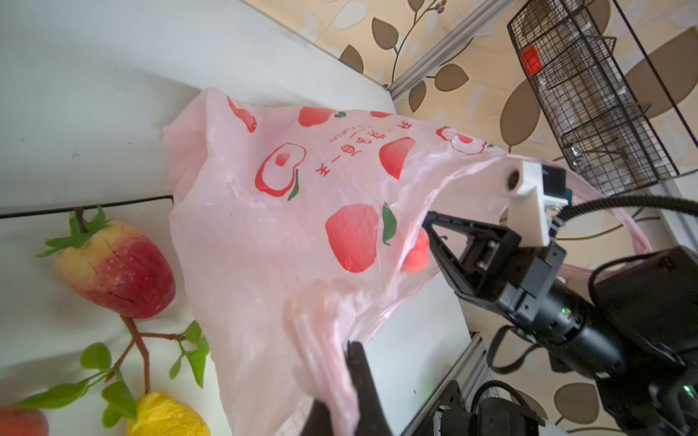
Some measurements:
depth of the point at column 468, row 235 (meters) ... 0.228
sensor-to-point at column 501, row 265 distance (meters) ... 0.205
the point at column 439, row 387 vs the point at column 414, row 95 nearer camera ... point at column 439, row 387
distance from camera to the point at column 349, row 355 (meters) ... 0.084
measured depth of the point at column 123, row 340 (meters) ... 0.192
